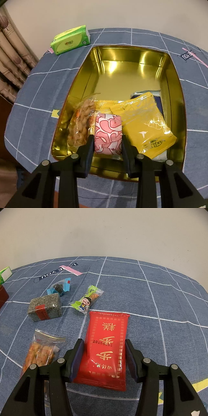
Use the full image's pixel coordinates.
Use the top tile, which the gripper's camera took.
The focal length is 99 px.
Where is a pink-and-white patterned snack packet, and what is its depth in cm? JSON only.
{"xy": [108, 135], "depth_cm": 10.5}
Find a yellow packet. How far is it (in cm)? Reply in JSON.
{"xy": [145, 124], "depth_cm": 12.1}
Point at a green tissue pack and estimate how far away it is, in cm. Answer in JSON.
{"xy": [71, 40], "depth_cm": 25.1}
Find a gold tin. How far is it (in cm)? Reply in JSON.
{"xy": [175, 75], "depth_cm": 13.7}
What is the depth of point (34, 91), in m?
0.235
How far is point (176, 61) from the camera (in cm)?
20.8
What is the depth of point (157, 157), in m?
0.117
